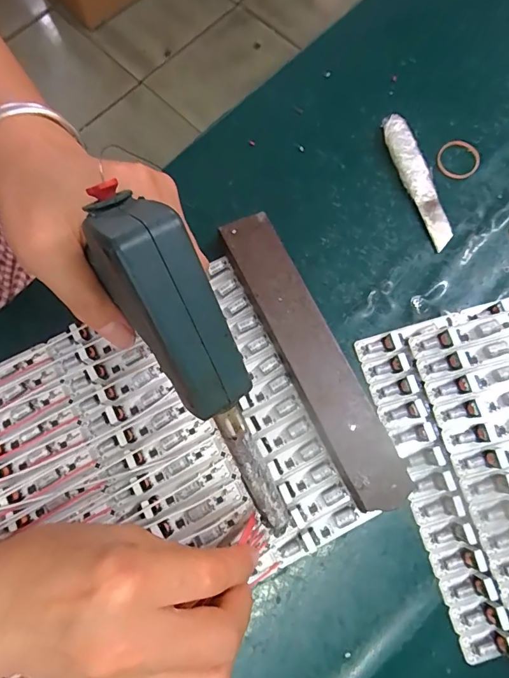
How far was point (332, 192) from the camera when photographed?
0.997ft

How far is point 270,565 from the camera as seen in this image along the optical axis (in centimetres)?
24.4

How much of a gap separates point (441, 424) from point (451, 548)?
7.2 centimetres

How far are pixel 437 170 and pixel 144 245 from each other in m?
0.262

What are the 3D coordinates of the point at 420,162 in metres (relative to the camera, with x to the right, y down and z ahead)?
(0.120, -0.128, 0.302)

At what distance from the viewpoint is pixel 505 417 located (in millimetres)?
246

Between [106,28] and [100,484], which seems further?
[106,28]

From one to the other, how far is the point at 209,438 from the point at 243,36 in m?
1.442

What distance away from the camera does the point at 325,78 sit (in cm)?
33.2

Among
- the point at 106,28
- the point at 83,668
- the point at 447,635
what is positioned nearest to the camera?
the point at 83,668

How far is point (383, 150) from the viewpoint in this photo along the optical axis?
1.031ft

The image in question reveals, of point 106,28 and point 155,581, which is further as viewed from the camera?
point 106,28

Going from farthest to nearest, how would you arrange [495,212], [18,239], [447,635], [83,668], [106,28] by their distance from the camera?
[106,28], [495,212], [447,635], [18,239], [83,668]

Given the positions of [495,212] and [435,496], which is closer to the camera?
[435,496]

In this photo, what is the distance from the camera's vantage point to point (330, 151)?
1.047 feet

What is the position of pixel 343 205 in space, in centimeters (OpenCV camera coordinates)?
(6.4, -9.6, 30.3)

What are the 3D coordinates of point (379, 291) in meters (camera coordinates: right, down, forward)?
(0.086, -0.032, 0.286)

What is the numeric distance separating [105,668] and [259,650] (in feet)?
0.371

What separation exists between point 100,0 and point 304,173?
4.293 feet

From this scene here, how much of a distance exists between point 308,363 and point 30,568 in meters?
0.173

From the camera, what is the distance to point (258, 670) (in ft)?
0.763

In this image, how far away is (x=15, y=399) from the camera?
265 mm

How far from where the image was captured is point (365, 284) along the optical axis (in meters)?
0.288
